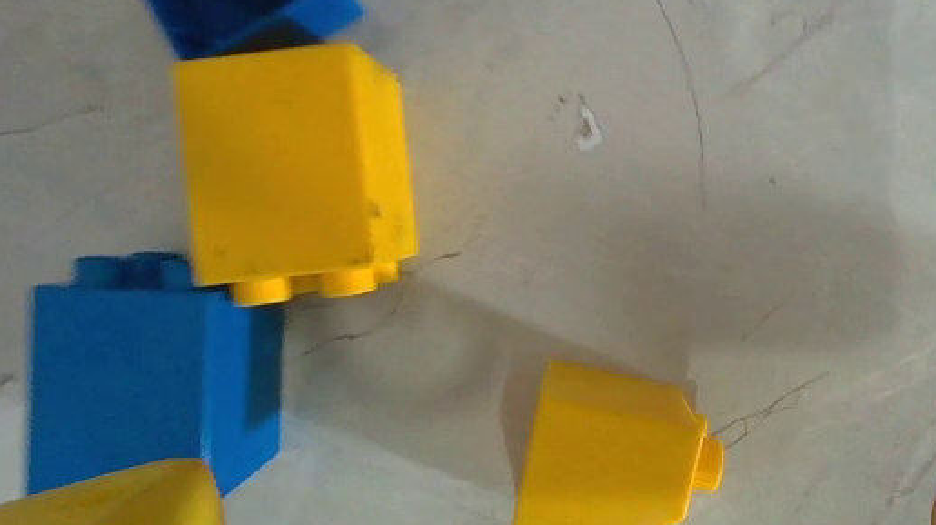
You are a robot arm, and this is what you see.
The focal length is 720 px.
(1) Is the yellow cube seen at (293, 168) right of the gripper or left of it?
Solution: left
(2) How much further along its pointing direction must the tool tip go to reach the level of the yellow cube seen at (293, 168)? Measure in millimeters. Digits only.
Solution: 45
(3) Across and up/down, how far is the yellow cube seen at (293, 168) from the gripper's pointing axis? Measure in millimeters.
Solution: 47 left / 29 up
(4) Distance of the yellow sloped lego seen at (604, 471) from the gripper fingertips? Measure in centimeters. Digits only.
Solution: 2.9
